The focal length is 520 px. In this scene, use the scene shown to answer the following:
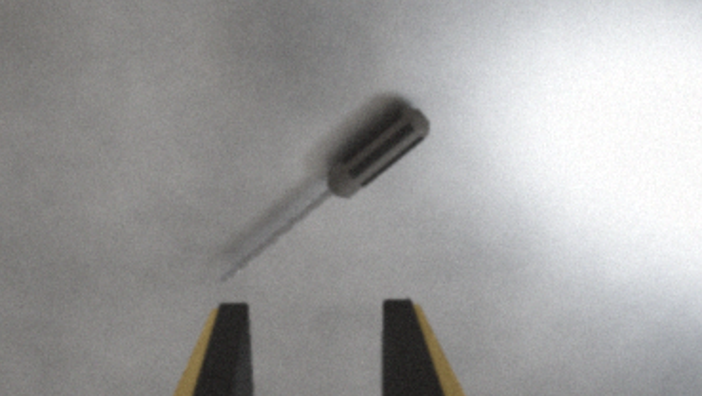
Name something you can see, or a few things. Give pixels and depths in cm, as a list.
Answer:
- screwdriver [356,172]: 17.8 cm

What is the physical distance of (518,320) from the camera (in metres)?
0.235

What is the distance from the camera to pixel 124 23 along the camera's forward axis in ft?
0.520

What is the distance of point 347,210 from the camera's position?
0.200 meters

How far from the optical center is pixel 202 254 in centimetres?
20.4

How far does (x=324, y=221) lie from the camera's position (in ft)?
0.662

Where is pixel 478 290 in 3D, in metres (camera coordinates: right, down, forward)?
(0.052, 0.037, 0.225)

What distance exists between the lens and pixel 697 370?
25.9cm

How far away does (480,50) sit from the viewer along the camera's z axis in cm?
17.6

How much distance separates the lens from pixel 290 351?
231 mm

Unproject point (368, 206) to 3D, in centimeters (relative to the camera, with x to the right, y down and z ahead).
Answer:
(0.6, 0.3, 20.1)
